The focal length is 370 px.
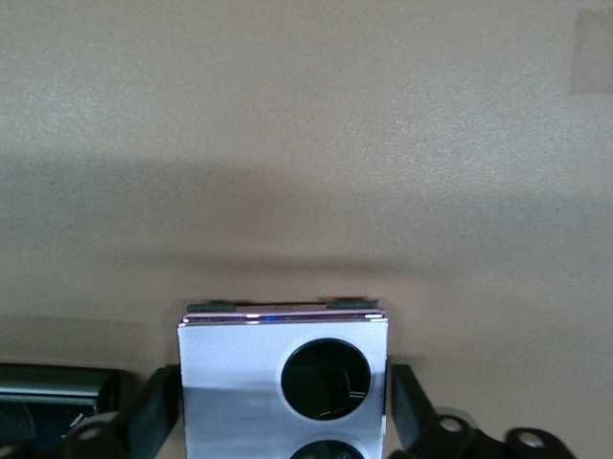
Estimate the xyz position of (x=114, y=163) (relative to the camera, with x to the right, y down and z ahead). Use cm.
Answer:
(-6.9, -2.5, 13.0)

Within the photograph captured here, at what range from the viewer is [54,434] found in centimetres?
13.0

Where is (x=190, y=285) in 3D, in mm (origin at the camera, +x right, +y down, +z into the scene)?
(-45, 19, 139)

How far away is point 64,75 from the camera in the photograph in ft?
0.41

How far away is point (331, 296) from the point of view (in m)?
0.14

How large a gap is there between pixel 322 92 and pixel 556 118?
0.09 m

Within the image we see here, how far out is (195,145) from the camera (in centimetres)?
13.1

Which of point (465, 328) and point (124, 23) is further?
point (465, 328)

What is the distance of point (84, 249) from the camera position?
0.13m

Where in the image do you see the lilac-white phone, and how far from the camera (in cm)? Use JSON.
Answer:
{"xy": [230, 382], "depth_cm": 13.3}

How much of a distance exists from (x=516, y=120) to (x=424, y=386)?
0.362 feet

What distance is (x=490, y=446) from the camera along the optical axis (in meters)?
0.10

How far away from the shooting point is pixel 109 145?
5.07 inches

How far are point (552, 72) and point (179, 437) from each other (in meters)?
0.20

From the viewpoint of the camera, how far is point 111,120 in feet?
0.42

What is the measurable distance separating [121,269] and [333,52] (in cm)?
10.9

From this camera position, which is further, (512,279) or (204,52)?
(512,279)

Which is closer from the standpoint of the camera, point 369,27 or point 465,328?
point 369,27
